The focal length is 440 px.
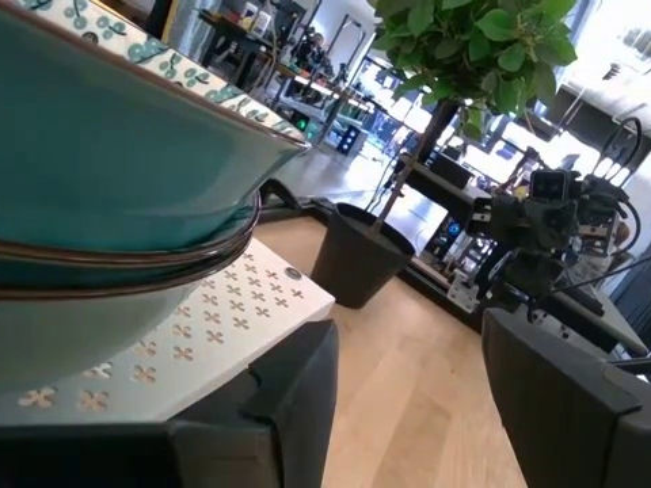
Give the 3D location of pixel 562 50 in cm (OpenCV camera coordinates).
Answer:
(21.6, -17.7, 38.2)

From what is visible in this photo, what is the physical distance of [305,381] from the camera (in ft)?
0.241

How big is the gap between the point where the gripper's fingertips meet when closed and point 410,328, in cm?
47.9

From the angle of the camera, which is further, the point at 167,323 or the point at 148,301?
the point at 167,323

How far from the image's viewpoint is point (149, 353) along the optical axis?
5.27 inches

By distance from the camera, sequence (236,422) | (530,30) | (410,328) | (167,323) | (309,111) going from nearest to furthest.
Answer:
(236,422) → (167,323) → (530,30) → (410,328) → (309,111)

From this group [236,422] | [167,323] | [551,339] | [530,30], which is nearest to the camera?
[236,422]

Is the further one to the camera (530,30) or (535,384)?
(530,30)

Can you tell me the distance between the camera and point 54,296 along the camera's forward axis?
69 mm

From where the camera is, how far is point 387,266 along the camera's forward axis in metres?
0.535

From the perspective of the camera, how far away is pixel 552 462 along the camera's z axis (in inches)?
2.78

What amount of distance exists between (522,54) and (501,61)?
0.020 m

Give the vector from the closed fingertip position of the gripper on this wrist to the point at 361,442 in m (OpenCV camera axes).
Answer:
(0.008, 0.136, 0.233)

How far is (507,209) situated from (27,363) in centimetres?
54.0

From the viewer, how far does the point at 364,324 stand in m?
0.513

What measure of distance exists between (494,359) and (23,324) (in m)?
0.088

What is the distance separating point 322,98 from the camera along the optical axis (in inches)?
170.93

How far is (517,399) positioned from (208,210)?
0.069 meters

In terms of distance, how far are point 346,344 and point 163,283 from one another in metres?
0.387

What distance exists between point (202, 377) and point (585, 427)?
0.353 ft

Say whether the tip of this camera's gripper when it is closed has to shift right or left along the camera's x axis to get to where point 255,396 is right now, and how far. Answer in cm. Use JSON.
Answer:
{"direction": "left", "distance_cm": 3.1}

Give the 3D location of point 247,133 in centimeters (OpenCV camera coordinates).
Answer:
(-1.2, -1.8, 7.3)

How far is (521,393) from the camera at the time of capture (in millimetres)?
81

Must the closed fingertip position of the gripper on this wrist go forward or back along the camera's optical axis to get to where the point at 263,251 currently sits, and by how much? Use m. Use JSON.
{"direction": "forward", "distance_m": 0.126}

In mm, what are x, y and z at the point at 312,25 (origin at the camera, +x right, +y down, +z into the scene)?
(-108, -1962, 3966)

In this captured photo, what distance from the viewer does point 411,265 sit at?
80.6 centimetres

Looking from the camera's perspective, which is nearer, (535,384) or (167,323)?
(535,384)
